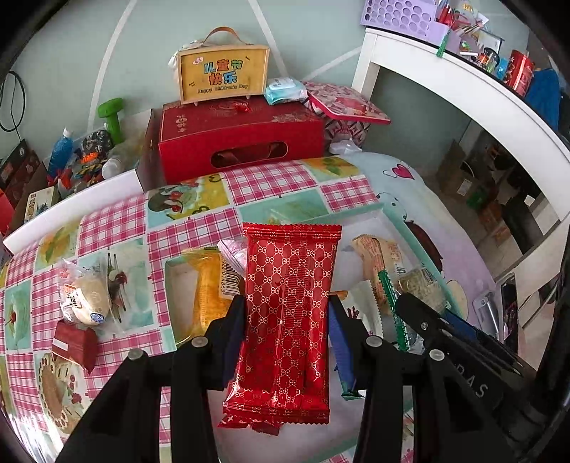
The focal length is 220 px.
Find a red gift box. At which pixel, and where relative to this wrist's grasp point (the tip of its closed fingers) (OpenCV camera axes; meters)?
(238, 142), offset (-0.084, -0.224, 0.237)

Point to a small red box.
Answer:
[75, 342]

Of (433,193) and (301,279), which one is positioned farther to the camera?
(433,193)

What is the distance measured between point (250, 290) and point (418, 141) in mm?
1270

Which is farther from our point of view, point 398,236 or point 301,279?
point 398,236

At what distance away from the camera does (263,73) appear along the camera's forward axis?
1.291 ft

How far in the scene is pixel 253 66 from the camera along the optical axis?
37.1 cm

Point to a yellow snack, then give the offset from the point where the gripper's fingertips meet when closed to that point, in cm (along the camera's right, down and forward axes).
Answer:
[210,292], offset (-6.2, 0.5, 4.5)

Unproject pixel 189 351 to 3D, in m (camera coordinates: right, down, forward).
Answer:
(-0.036, 0.040, 0.070)

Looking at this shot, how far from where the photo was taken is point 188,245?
0.808ft

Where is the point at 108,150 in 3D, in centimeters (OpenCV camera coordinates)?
(-43.9, -23.6, 37.8)

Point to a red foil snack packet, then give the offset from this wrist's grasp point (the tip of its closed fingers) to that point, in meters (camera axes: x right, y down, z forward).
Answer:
[288, 303], offset (0.003, -0.003, -0.016)

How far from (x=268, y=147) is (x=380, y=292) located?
33.5 cm

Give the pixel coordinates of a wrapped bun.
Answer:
(85,298)

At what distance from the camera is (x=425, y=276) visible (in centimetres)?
15.7

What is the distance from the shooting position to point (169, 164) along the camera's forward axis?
33.0 centimetres

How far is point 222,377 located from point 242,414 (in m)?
0.05

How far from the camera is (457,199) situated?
1194mm

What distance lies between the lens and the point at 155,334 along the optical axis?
0.19 meters

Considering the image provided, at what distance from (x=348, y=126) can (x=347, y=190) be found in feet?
0.98

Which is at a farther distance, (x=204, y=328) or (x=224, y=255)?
(x=224, y=255)

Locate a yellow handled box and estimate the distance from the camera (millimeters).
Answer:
(222, 74), 364 millimeters

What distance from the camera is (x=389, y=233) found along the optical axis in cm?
28.6
